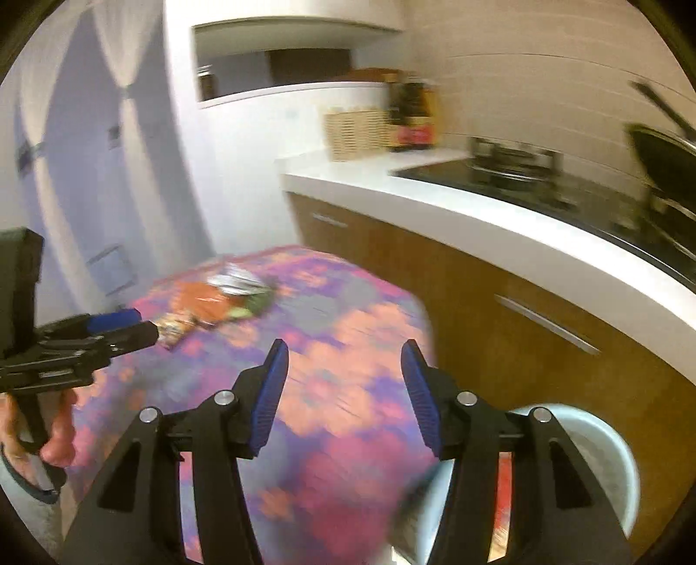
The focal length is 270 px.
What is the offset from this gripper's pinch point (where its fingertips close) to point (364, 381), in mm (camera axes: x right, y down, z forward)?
(17, 61, 122)

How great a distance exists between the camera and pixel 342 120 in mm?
632

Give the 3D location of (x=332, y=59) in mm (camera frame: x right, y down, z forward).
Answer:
(-63, -991, 884)

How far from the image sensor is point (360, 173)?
0.533m

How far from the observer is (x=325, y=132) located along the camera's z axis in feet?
2.318

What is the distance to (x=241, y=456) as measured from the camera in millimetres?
61

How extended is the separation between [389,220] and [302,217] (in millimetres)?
374

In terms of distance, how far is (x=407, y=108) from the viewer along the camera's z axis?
717 millimetres

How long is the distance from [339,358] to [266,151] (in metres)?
0.599

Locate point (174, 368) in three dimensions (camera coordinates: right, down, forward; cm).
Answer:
(-23.1, 11.5, 29.2)

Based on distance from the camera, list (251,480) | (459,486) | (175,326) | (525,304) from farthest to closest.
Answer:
1. (175,326)
2. (525,304)
3. (251,480)
4. (459,486)

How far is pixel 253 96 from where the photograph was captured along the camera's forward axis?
1.786 feet

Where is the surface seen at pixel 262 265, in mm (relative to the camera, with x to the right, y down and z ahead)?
(-154, -31, 476)

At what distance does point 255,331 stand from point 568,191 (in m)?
0.495

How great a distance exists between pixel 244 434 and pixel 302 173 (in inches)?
25.97

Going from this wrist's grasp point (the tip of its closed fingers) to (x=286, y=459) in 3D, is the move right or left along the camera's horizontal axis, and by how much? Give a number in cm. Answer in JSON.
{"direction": "left", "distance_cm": 5.3}

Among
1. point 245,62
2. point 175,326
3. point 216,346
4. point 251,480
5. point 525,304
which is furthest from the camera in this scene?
point 245,62

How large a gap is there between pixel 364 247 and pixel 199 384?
15.36 inches

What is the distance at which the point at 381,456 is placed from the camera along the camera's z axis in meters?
0.186

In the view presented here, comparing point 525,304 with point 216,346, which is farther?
point 216,346

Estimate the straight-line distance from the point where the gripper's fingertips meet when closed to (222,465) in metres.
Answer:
0.087

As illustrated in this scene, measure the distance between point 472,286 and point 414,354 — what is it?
279mm

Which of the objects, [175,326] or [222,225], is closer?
[175,326]

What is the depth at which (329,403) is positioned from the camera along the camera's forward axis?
236 mm

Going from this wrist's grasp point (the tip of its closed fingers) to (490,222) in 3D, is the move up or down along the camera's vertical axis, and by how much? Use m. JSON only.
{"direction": "up", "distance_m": 0.103}

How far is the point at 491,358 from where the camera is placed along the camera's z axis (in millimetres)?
360

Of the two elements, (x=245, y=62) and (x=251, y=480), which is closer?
(x=251, y=480)
